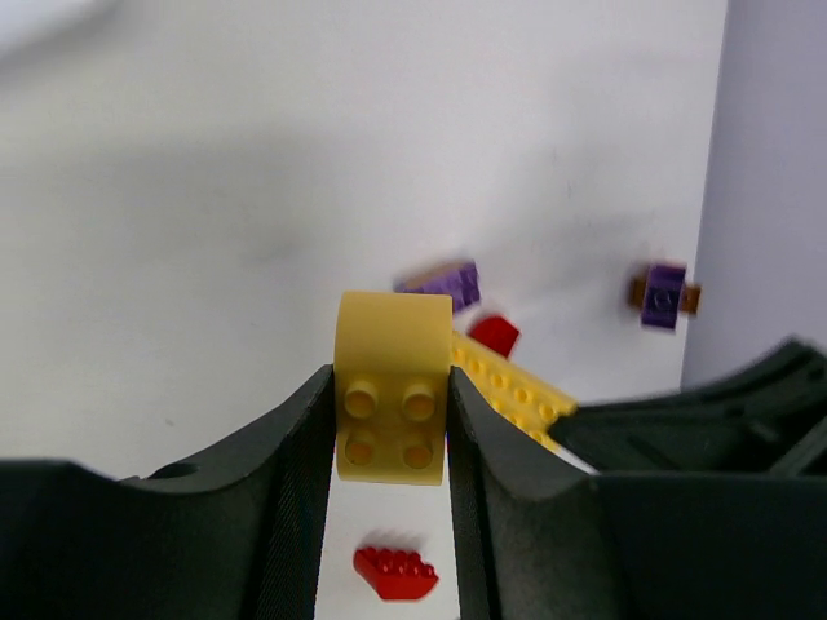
Operator: The purple lego at (667, 278) doesn't move. Which way, right or left, does the red lego at (397, 575) need to travel in the image to reach it?
Robot: right
Operator: Please state whether the red lego at (397, 575) is down or up from the purple lego at (667, 278) in the image frame.
Robot: down
Operator: Relative to where the yellow lego at (392, 358) is in the frame, is the red lego at (397, 575) up or down?
Robot: down
Operator: Going by the photo, to move the yellow lego at (392, 358) to where the purple lego at (667, 278) is, would you go right or left?
Robot: right
Operator: Answer farther or closer: relative to the camera, which way must the purple lego at (667, 278) move to reach the yellow lego at (392, 358)?
Robot: closer
Operator: does moving the red lego at (397, 575) to the yellow lego at (392, 358) mean bringing it closer to the camera or farther from the camera?
Robot: closer
